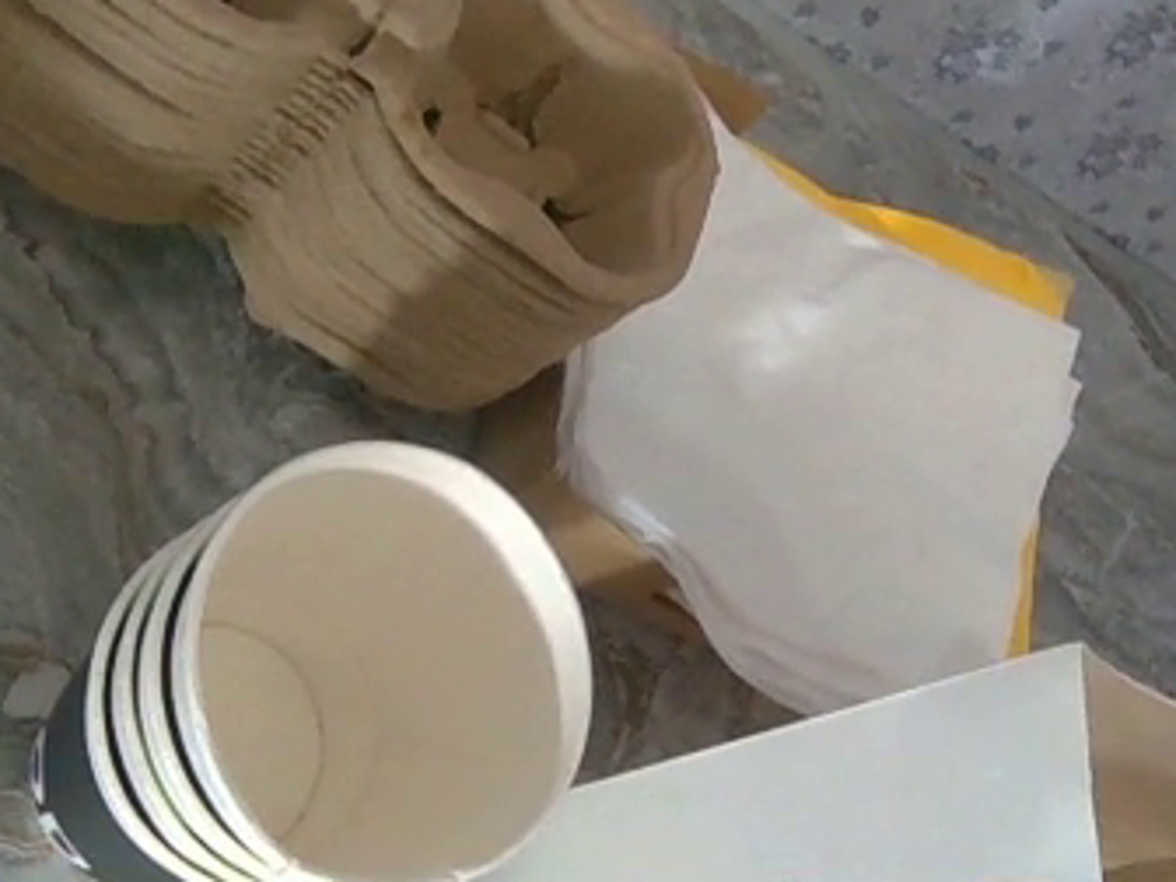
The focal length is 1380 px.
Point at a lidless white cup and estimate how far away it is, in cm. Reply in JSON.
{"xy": [337, 691], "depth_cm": 35.5}
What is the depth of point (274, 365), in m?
0.452
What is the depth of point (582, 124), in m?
0.418
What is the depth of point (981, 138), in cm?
77.2
